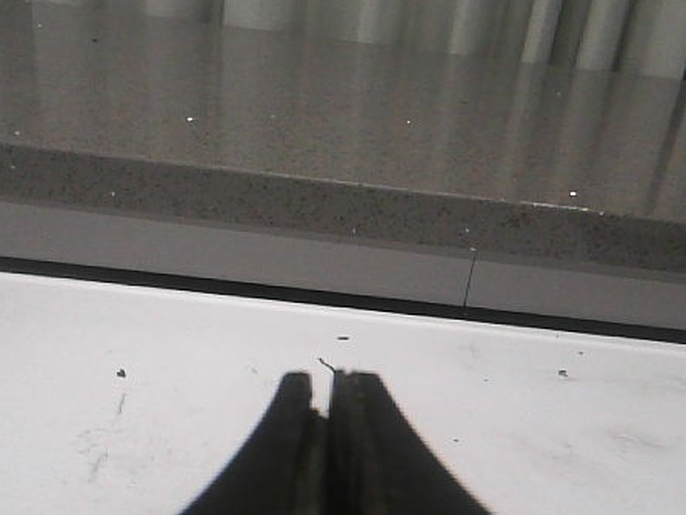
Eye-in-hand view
Tell me the distance between the camera and pixel <217, 408>. 424 mm
Give me the difference in range between pixel <326, 11> and pixel <39, 452>, the first being farther. 741 mm
If you measured straight from pixel <13, 286> to pixel <680, 498> with a ruler, what would you get? 434 mm
How far away does pixel <680, 498> sit from the point where this was shot? 400 mm
Do you think pixel <193, 417> or pixel <13, 286> is closer to the camera? pixel <193, 417>
Estimate the distance from the camera to pixel <34, 338>. 465 mm
Estimate how far pixel <326, 11> lies from pixel <34, 338> in the physical scene. 787 mm
